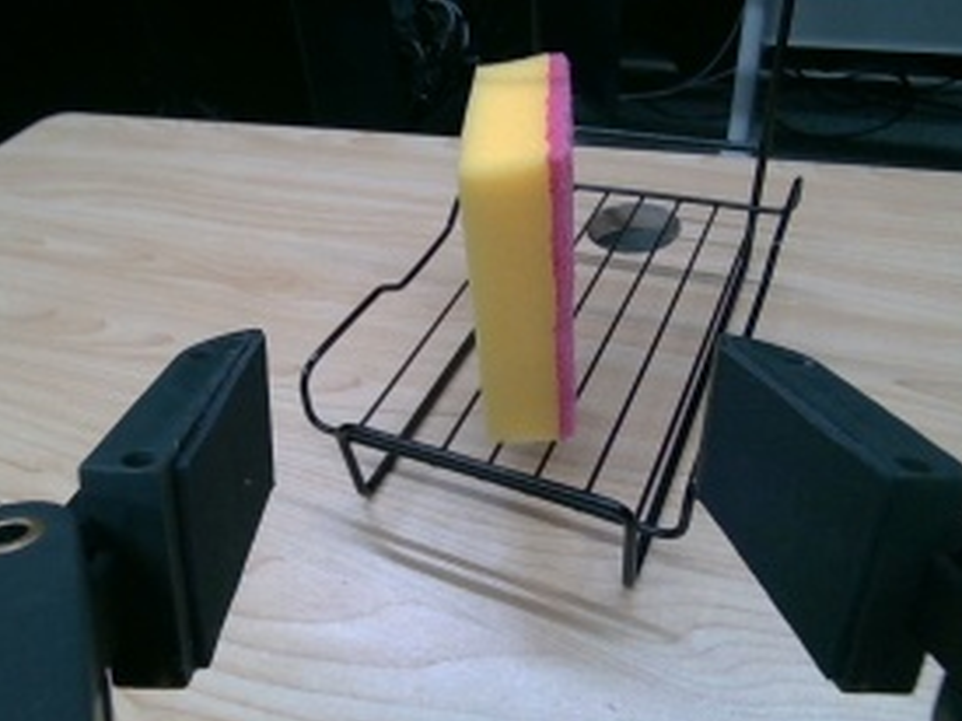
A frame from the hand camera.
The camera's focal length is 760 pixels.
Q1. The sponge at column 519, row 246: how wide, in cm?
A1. It's about 3.0 centimetres across.

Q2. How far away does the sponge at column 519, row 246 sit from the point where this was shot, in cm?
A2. The camera is 21.0 centimetres from the sponge at column 519, row 246.

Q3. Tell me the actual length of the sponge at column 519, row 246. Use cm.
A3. I'd guess 12.5 centimetres.

